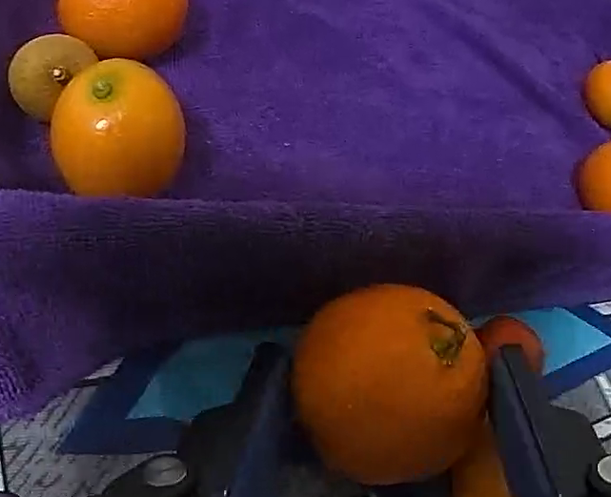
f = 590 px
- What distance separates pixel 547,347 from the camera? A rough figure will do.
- about 16 centimetres
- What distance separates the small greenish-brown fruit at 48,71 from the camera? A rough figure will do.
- about 13 centimetres
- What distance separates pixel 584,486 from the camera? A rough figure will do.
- about 7 centimetres
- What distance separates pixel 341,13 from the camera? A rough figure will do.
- about 23 centimetres
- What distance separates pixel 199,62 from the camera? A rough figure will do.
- about 18 centimetres
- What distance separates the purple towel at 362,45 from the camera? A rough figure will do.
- about 22 centimetres
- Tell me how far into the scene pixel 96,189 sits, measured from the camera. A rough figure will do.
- about 12 centimetres
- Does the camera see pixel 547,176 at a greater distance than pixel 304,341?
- yep
